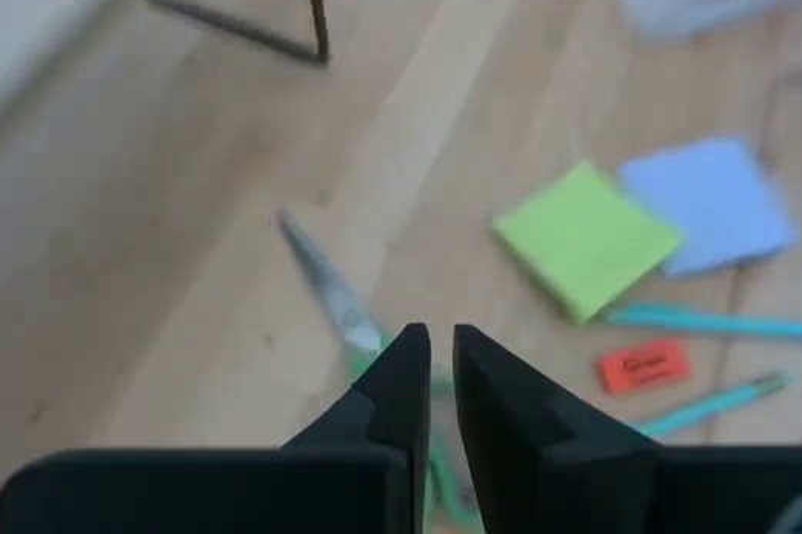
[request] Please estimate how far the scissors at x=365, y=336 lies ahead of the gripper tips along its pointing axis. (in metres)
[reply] 0.14 metres
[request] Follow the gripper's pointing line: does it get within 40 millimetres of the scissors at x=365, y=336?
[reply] No
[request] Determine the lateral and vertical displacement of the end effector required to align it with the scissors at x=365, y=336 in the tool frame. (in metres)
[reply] Left by 0.03 metres, down by 0.07 metres
